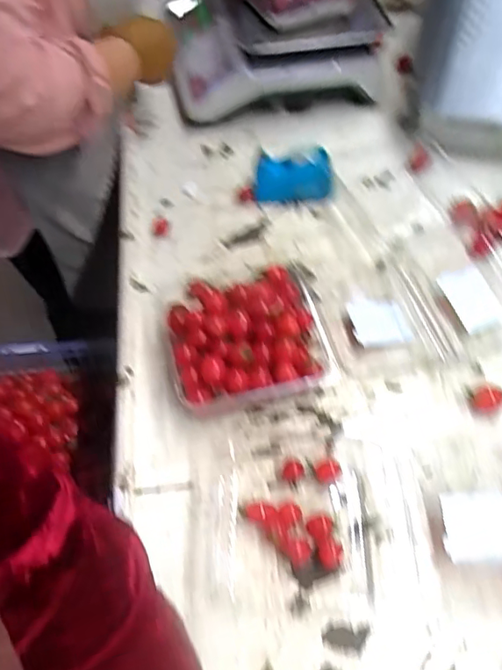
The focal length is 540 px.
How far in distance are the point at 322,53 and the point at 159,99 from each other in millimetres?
243

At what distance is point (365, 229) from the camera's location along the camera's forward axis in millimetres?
710

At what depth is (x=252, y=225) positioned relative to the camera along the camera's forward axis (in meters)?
0.750

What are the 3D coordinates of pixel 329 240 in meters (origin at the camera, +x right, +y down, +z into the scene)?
(0.103, -0.120, 0.711)

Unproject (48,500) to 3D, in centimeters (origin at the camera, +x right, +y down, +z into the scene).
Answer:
(-11.3, 9.3, 29.5)

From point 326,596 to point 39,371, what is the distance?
0.555 meters

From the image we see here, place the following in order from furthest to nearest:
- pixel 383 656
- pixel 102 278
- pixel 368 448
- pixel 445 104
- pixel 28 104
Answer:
pixel 102 278, pixel 445 104, pixel 28 104, pixel 368 448, pixel 383 656

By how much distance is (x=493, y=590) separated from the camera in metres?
0.467

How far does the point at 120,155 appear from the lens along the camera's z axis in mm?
847

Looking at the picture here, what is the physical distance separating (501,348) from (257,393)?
302 millimetres

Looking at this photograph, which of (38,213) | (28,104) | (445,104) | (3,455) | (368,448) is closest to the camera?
(3,455)

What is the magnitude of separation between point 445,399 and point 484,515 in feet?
0.470

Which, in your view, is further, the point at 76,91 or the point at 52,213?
the point at 52,213

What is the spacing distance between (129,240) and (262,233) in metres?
0.177

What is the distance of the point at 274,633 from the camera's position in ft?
1.507

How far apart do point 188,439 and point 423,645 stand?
1.011 ft

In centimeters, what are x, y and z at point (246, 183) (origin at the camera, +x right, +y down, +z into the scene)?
(-0.6, -20.6, 77.3)

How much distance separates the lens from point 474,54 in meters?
0.737

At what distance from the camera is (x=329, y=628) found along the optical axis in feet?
1.524

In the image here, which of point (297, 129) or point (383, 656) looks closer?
point (383, 656)

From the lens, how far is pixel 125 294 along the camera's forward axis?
26.47 inches

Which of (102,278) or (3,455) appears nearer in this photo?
(3,455)

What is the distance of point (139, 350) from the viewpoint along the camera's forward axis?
0.626 metres
